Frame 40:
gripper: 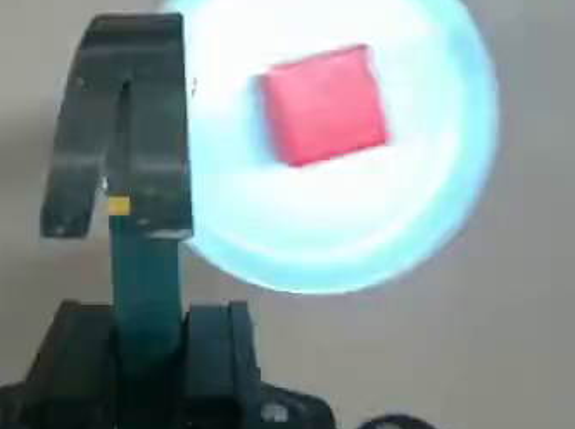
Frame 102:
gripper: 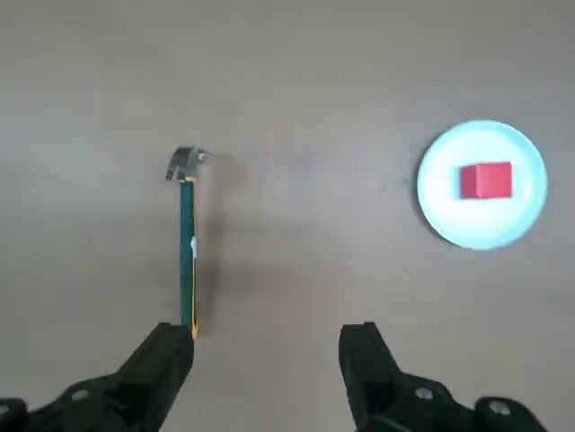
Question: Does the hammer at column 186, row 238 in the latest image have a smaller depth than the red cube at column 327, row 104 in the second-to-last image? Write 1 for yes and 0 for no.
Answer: 0

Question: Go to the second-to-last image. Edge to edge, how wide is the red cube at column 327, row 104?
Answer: 53 mm

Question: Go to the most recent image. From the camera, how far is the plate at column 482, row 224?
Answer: 519 mm

